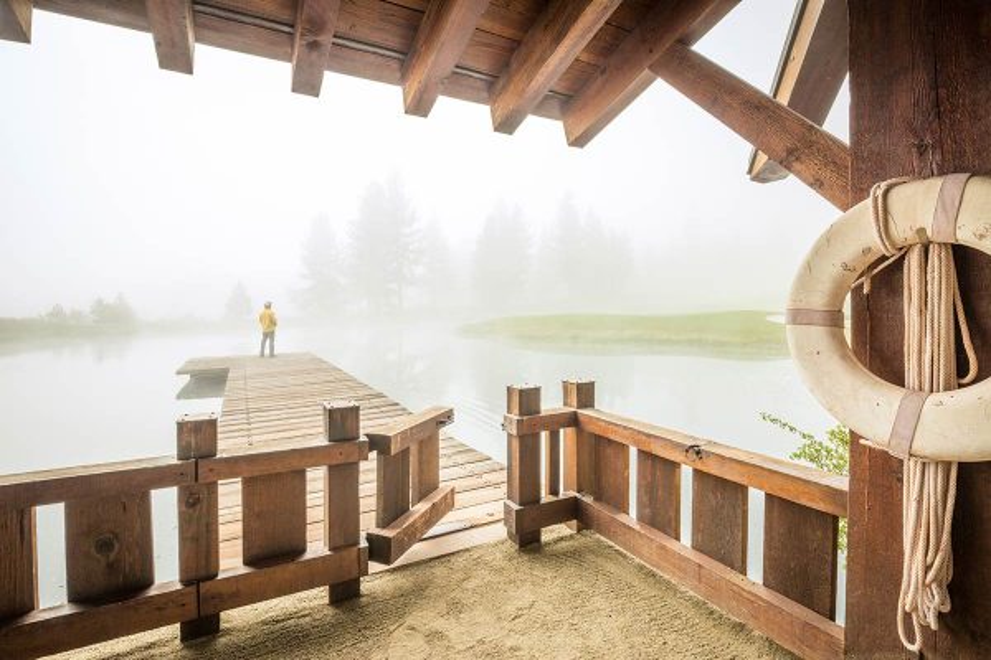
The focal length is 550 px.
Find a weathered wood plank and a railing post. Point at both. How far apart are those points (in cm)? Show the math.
Weathered wood plank: pixel (724, 462), depth: about 228.9 cm
Railing post: pixel (197, 518), depth: about 222.9 cm
Gap in the image plane: about 215.3 cm
Depth gap = 228.9 - 222.9 = 6.0 cm
Straight-line distance = sqrt(gap in the image plane^2 + depth gap^2) = sqrt(215.3^2 + 6.0^2) = 215.4 cm
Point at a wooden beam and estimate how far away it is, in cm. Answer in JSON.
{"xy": [762, 122], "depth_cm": 203.5}
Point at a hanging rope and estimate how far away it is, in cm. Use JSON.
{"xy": [925, 377], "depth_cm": 161.3}
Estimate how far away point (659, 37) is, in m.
2.288
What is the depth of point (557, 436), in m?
3.123
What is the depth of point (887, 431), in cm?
163.8
